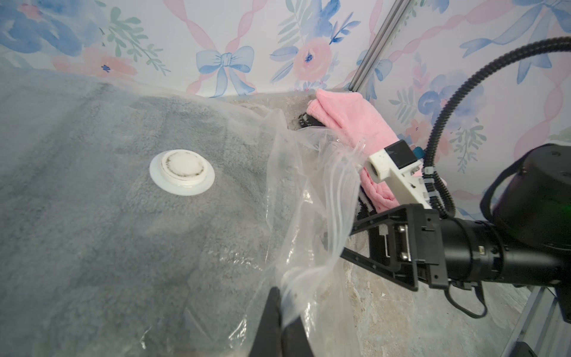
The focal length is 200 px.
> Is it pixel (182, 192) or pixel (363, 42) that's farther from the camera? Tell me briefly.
I think pixel (363, 42).
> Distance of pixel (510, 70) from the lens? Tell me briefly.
Roughly 45.4 centimeters.
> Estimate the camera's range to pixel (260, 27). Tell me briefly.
Somewhere near 46.4 centimeters.
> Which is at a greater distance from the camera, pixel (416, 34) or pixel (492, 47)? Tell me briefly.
Probably pixel (416, 34).
